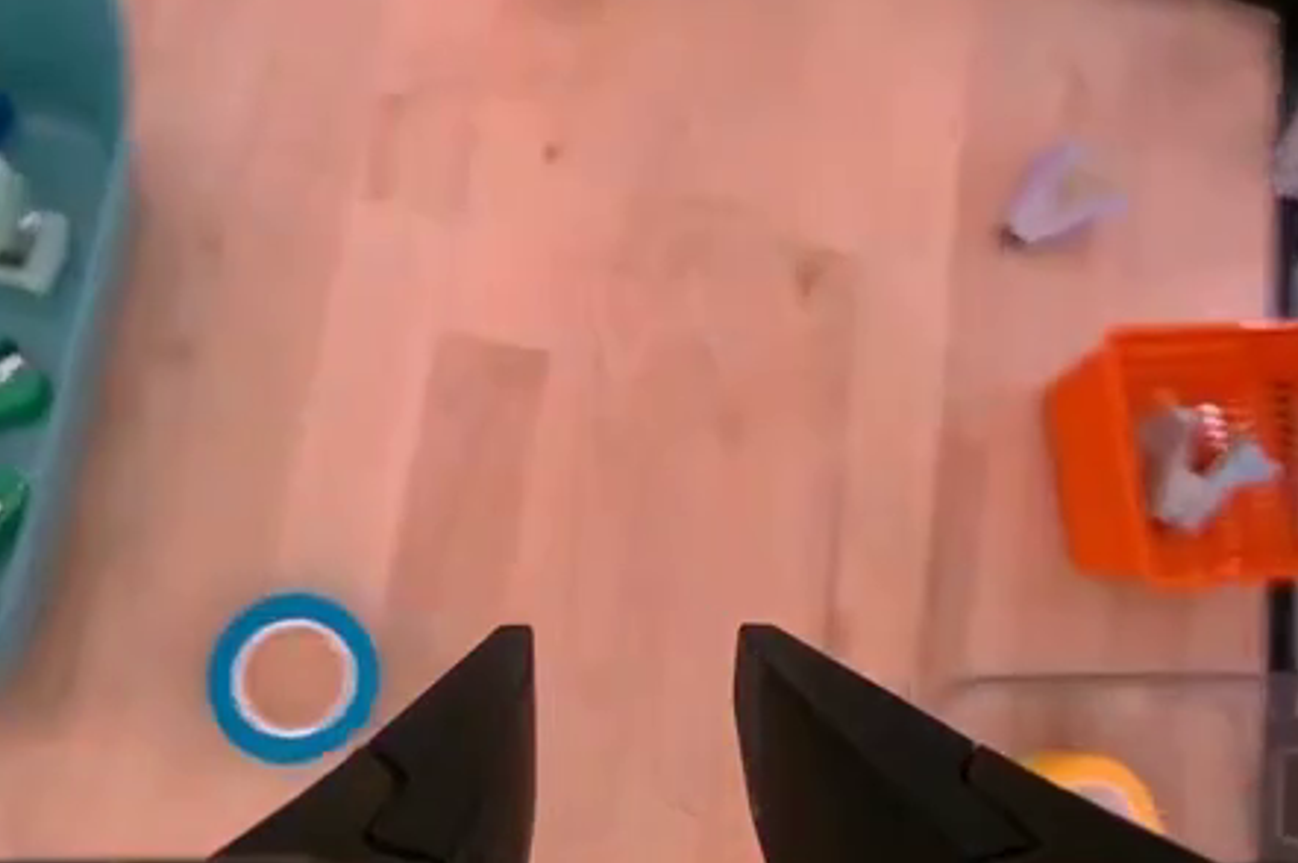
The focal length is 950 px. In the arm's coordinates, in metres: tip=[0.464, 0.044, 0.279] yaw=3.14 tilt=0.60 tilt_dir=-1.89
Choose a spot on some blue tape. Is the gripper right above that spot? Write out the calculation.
Blue tape: at (271, 744)
Going straight down, the gripper lands at: (422, 692)
Gap right in the image ≈ -0.056 m
Gap up in the image ≈ -0.019 m
Image right, in the arm's axes = (cos(yaw), sin(yaw)) = (cos(3.14), sin(3.14)) = (-1.000, 0.002)
Image up, in the arm's axes = (-sin(yaw), cos(yaw)) = (-0.002, -1.000)
Move = gap right × image right + gap up × image up = -0.056 × (-1.000, 0.002) + (-0.019) × (-0.002, -1.000) = (0.056, 0.019) m
Goal = tip + move = (0.464, 0.044) + (0.056, 0.019) = (0.520, 0.063) m
Length of the move = √(0.056² + 0.019²) = 0.059 m
Lined up (within 0.02 m)? 0.059 ≥ 0.02, so no
